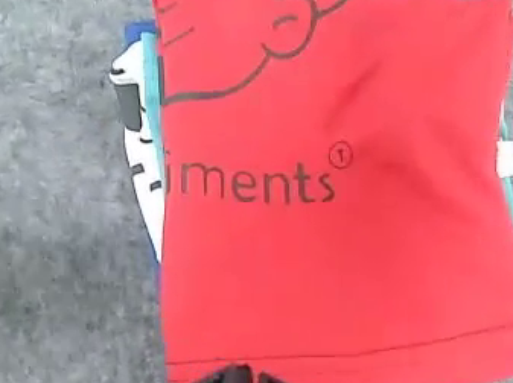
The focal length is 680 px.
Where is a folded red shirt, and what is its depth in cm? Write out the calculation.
Pixel: (338, 184)
Edges: (158, 202), (504, 162)
Size in the image = sqrt((504 - 158)**2 + (202 - 162)**2) = 348 px
True size ~ 13.6 cm
Distance from the camera = focal length * true size / size in the image = 680 * 13.6 / 348 = 26.6 cm
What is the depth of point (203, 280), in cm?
24.7
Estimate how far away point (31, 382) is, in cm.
29.4
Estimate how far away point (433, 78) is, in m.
0.269
